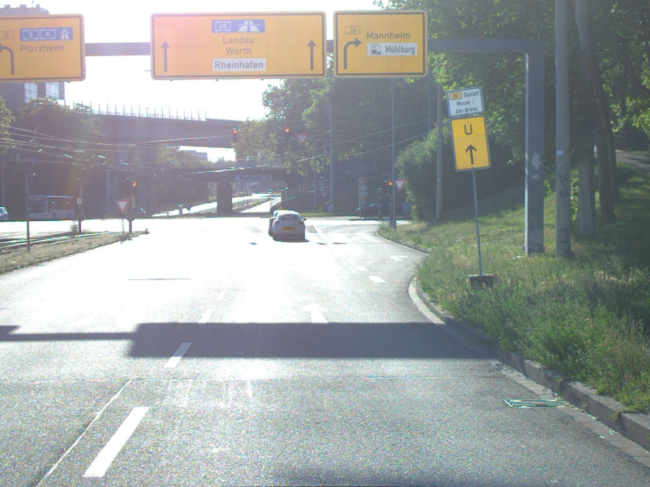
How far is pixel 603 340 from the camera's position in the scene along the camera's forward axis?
1274cm

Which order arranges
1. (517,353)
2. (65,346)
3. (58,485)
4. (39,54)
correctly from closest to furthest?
(58,485) → (517,353) → (65,346) → (39,54)

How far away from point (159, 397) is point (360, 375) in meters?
2.44

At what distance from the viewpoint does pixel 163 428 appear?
10071mm

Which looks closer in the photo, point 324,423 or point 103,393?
point 324,423

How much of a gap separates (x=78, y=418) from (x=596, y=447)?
3860mm

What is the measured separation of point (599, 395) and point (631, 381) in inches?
10.9

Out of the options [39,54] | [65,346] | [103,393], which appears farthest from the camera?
[39,54]

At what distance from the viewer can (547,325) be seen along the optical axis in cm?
1424

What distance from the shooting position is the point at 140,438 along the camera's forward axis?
9569 millimetres

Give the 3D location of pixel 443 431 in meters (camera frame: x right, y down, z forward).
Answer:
(0.85, 1.34, 9.99)

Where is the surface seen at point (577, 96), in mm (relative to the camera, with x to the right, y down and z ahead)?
(5905, -3427, 32610)

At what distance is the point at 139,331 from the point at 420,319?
4.28m

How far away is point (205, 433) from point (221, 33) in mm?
26794

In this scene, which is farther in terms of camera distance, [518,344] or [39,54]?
[39,54]

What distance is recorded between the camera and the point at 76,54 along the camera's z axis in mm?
35663

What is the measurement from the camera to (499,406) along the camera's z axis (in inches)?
445

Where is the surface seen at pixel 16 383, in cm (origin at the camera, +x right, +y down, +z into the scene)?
(-287, 129, 1292)

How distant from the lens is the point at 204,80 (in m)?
36.3

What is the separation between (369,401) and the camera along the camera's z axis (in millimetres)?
11628

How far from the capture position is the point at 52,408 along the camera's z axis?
11.1 metres

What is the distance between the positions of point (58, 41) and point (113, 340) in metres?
19.8

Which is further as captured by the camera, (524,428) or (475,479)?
(524,428)
